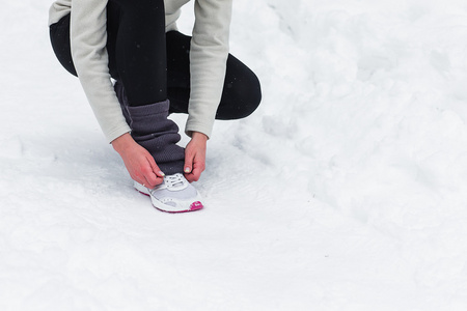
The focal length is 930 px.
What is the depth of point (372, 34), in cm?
356.2
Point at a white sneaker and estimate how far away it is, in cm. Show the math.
Pixel: (173, 195)
Opposite edges: (135, 188), (200, 199)
Span in the image = sqrt((200 - 135)^2 + (199 - 188)^2) = 66 px
Physical span ≈ 19.5 cm
Depth = focal length * physical span / span in the image = 930 * 19.5 / 66 = 274.8 cm
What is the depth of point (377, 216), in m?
2.65
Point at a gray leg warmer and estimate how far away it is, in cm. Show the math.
Pixel: (155, 132)
Opposite edges: (118, 82), (183, 171)
Span in the image = sqrt((183 - 118)^2 + (171 - 82)^2) = 110 px
Physical span ≈ 32.5 cm
Depth = focal length * physical span / span in the image = 930 * 32.5 / 110 = 274.8 cm
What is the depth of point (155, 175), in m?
2.67
